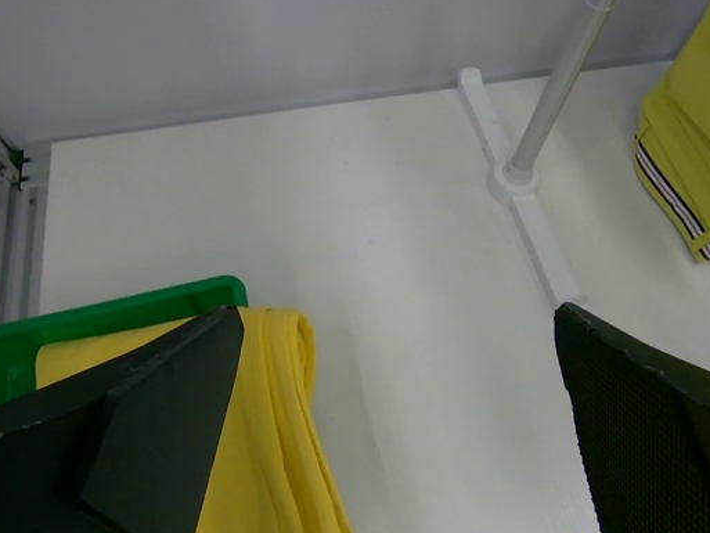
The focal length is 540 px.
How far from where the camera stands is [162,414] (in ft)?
0.35

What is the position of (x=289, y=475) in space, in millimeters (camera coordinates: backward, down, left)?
(-381, 144, 44)

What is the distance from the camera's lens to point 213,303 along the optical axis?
1.723 ft

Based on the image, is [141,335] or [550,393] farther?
[550,393]

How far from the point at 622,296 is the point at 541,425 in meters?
0.18

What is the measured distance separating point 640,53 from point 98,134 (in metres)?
0.76

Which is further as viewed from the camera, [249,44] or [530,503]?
[249,44]

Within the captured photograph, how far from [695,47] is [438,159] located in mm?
303

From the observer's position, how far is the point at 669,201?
0.61m

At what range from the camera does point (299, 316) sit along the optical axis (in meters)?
0.43

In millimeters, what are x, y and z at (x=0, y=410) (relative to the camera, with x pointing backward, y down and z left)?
(-80, 20, 50)

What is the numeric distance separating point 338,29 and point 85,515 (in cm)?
64.0

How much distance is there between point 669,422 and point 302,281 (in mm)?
509

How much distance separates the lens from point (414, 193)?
2.097ft

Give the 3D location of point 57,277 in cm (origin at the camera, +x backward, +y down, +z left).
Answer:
(-58.4, 1.1, 31.1)

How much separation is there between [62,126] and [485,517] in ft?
2.12

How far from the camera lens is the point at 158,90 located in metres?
0.66

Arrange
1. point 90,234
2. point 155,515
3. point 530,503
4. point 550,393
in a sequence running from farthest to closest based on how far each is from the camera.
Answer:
1. point 90,234
2. point 550,393
3. point 530,503
4. point 155,515

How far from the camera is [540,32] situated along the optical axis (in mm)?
700

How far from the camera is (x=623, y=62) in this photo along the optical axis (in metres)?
0.76

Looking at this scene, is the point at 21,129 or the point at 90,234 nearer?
the point at 90,234

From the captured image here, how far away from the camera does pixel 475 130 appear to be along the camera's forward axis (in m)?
0.69

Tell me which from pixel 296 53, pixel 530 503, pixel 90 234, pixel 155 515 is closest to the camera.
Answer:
pixel 155 515
